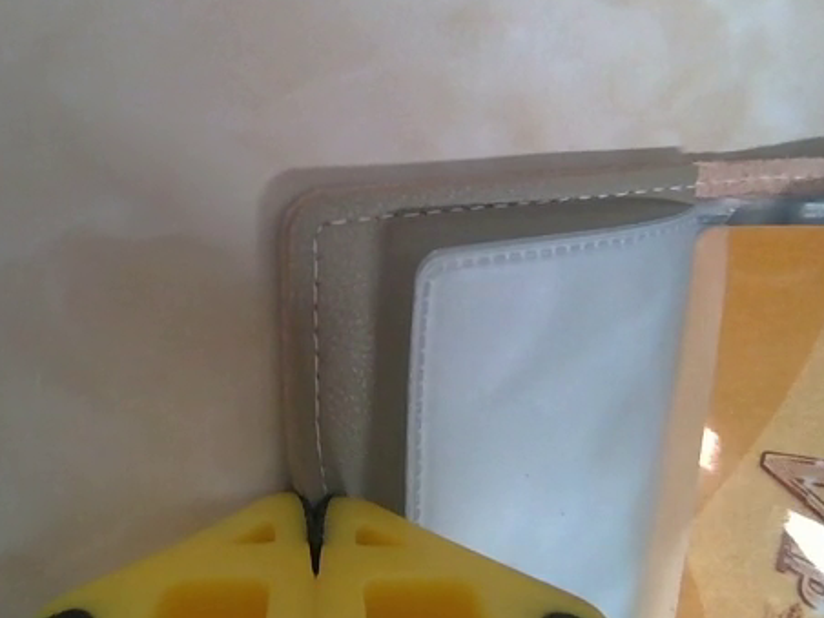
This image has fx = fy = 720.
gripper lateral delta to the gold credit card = right by 8 cm
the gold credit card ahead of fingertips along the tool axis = 1 cm
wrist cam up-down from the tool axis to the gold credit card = down by 3 cm
